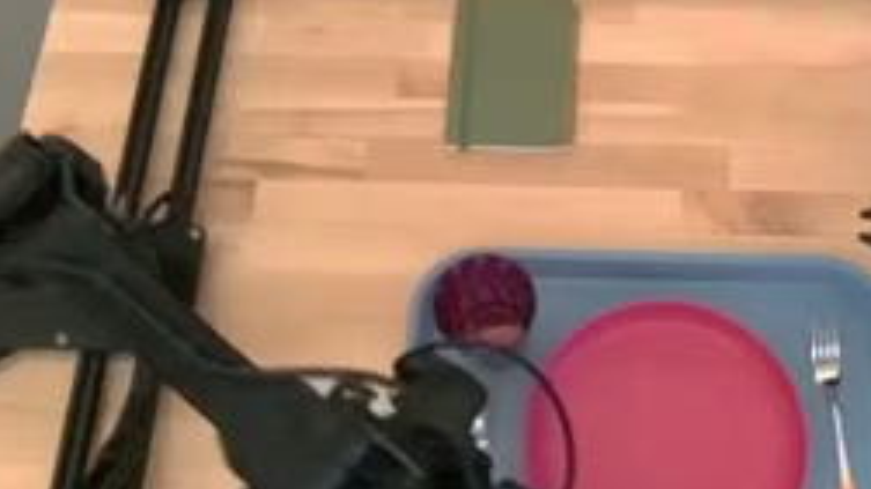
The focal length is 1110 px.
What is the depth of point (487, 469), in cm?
79.3
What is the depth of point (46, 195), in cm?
67.4
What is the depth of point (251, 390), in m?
0.630
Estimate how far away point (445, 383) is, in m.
0.768
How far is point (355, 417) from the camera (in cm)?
64.2
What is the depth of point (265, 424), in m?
0.624
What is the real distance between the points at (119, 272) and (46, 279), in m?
0.038
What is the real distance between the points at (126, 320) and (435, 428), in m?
0.225
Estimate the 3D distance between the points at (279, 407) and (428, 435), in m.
0.150
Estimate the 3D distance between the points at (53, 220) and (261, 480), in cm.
21.5
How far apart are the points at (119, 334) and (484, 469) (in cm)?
27.7
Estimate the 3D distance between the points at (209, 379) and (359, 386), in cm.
20.1
